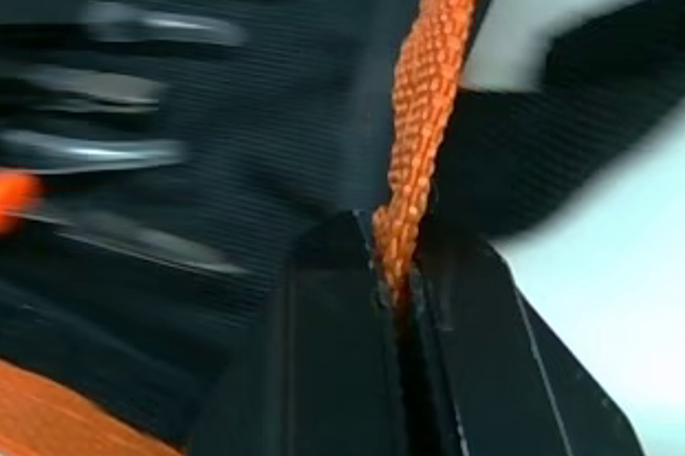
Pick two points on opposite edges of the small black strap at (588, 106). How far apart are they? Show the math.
Real size ≈ 1.8 cm
Endpoints: (549, 42), (619, 157)
Size in the image = √((619 - 549)² + (157 - 42)²) = 135 px
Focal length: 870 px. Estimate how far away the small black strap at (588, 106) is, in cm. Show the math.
Distance = focal length × real size / size in the image = 870 × 1.8 / 135 = 11.6 cm
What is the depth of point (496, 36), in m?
0.122
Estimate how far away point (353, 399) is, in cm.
6.3
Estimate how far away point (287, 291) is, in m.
0.072
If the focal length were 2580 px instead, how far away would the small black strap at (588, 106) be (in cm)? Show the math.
Distance = focal length × real size / size in the image = 2580 × 1.8 / 135 = 34.4 cm
